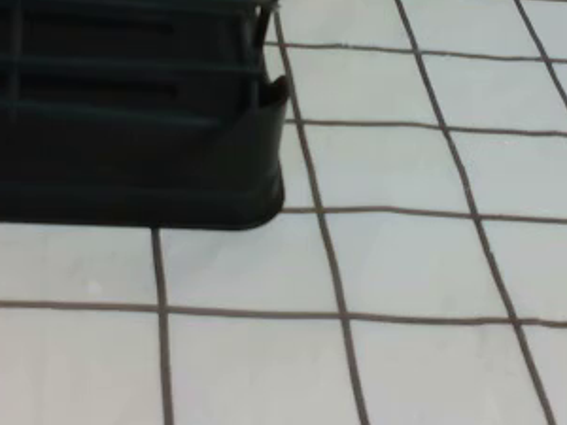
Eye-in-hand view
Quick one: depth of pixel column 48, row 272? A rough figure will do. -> I'd estimate 13 inches.
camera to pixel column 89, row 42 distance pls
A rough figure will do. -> Close to 15 inches.
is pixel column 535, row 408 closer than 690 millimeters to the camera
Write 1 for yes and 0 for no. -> 1
